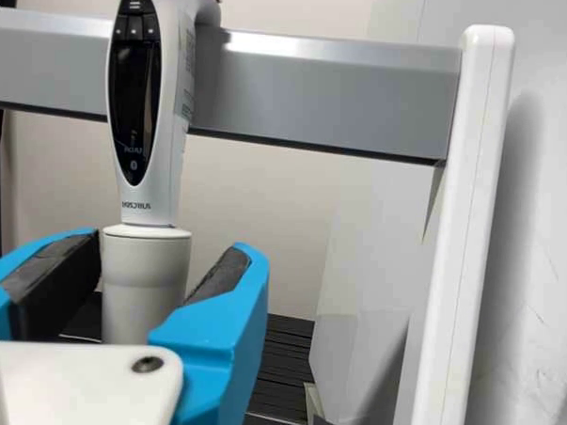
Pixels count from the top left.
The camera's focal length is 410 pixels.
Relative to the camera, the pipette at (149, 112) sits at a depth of 164 millimeters.
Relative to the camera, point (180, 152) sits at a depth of 176 millimeters.
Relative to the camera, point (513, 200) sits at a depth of 195 millimeters.
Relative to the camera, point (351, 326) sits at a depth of 377 millimeters.
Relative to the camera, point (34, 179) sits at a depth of 914 millimeters.
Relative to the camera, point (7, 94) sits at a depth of 208 millimeters.
